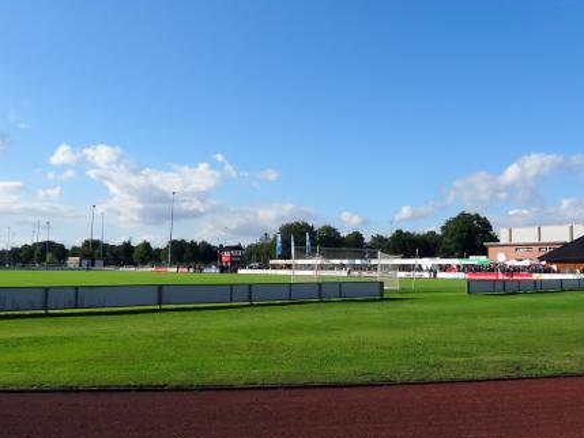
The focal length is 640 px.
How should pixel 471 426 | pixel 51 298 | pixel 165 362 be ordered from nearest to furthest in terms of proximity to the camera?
pixel 471 426
pixel 165 362
pixel 51 298

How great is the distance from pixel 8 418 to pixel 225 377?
13.1 feet

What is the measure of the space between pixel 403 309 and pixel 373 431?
72.1ft

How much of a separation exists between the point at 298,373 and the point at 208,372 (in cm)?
179

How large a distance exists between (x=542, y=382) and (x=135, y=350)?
9485 mm

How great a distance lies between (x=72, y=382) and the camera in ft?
38.4

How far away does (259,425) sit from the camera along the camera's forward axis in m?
8.99

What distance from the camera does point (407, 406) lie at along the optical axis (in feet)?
33.0

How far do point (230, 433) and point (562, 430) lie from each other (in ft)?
14.8

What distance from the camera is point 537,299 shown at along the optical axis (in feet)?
126

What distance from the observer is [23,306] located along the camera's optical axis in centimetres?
2729

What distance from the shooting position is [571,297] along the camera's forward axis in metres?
41.5

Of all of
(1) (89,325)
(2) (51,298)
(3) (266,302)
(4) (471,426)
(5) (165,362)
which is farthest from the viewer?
(3) (266,302)

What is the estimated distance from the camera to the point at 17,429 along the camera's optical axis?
883 centimetres

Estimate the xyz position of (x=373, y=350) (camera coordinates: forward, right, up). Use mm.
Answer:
(16107, 2066, -3320)

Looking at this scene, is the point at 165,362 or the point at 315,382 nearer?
the point at 315,382

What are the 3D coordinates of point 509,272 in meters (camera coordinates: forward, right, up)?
(77.49, 26.72, -6.61)

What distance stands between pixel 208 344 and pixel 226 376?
4.85 m

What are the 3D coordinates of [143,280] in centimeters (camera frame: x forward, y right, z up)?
(6562, -1500, -628)

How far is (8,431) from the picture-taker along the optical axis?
8706mm

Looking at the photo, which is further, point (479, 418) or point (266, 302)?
point (266, 302)

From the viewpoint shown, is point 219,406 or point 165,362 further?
point 165,362

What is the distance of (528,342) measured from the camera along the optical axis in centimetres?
1781
